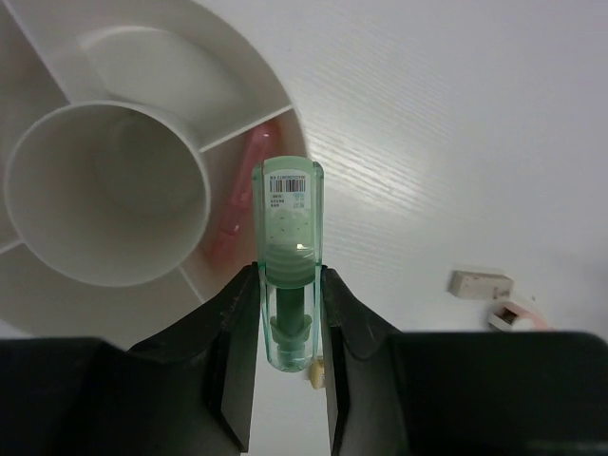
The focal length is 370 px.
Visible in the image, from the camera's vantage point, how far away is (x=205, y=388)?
6.5cm

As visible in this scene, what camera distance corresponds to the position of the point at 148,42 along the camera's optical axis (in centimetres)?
21.3

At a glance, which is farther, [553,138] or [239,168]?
[553,138]

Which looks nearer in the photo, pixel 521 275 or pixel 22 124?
pixel 22 124

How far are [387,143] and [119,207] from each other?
0.184 meters

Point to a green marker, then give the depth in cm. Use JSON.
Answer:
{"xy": [289, 249], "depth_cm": 13.5}

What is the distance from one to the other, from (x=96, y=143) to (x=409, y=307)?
257 mm

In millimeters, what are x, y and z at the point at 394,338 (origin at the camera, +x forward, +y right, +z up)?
(38, 9, -11)

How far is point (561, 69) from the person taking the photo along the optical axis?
0.289m

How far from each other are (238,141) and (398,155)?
0.379ft

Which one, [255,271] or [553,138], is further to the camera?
[553,138]

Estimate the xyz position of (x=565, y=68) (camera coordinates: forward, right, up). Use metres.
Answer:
(0.290, 0.203, 0.126)

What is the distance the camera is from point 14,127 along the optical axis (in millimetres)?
207

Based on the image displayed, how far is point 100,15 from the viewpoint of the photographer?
0.666ft

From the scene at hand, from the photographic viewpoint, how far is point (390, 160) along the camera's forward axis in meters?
0.271

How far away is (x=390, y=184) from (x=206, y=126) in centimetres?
13.6

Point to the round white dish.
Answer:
(249,59)

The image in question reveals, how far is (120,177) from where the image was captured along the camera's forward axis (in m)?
0.227

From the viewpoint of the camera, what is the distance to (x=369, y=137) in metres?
0.262
